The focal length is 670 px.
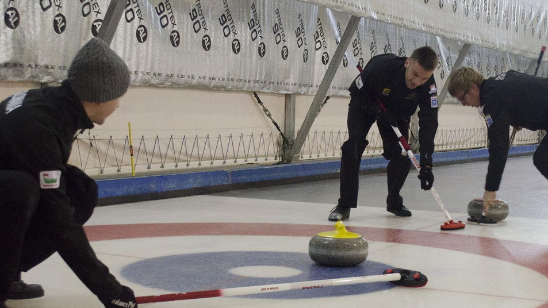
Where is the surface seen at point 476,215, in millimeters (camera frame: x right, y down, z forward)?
(1543, 471, 5136)

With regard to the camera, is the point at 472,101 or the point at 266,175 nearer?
the point at 472,101

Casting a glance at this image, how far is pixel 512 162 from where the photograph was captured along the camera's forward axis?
1295cm

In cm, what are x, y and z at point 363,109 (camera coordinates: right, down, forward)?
(70, -35, 530)

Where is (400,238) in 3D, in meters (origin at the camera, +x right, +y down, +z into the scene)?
(0.81, 0.54, 4.31)

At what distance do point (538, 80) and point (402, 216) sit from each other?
1.46m

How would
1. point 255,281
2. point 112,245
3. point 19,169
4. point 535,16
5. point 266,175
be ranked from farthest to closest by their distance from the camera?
1. point 535,16
2. point 266,175
3. point 112,245
4. point 255,281
5. point 19,169

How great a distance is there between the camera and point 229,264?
335 centimetres

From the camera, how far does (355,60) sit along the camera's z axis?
9.77 metres

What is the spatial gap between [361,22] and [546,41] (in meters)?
5.82

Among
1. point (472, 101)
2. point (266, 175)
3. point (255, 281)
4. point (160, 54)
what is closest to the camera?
point (255, 281)

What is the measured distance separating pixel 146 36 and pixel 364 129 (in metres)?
2.52

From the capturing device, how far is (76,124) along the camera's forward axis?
2.26 metres

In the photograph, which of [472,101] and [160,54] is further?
[160,54]

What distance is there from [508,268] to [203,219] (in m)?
2.38

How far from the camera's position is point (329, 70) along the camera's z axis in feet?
28.0

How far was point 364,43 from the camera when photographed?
9.95 m

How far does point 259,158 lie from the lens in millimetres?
8492

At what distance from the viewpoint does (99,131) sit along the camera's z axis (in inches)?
253

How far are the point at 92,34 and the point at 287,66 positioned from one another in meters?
2.94

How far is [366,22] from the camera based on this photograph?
391 inches

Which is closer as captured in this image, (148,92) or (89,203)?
(89,203)

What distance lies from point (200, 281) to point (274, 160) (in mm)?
5840
